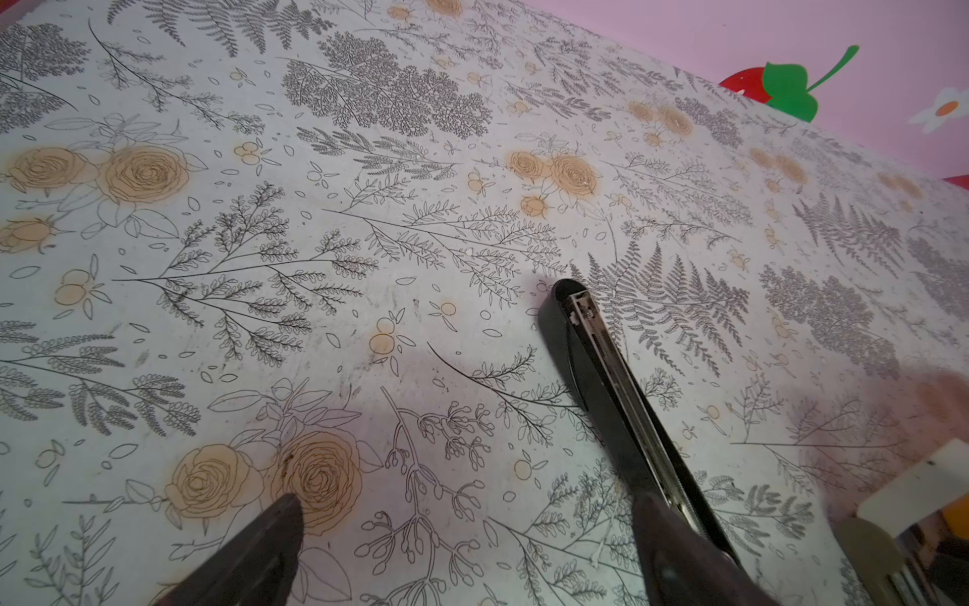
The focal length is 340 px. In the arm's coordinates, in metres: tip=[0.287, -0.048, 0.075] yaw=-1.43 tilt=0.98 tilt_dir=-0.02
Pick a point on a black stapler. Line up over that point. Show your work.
Black stapler: pixel (603, 377)
Where the gripper would land: (431, 513)
Gap right in the image: about 0.082 m
Gap up in the image: about 0.055 m
Image right, in the arm's axes = (cos(yaw), sin(yaw)) = (cos(-1.43), sin(-1.43)) = (0.140, -0.990)
Image up, in the arm's axes = (-sin(yaw), cos(yaw)) = (0.990, 0.140)
Move = gap right * image right + gap up * image up = 0.082 * (0.140, -0.990) + 0.055 * (0.990, 0.140) = (0.066, -0.073) m
Goal = tip + move = (0.287, -0.048) + (0.066, -0.073) = (0.353, -0.121) m
Distance to move = sqrt(0.066^2 + (-0.073)^2) = 0.098 m
Already lined up (within 0.02 m)? 0.098 >= 0.02, so no
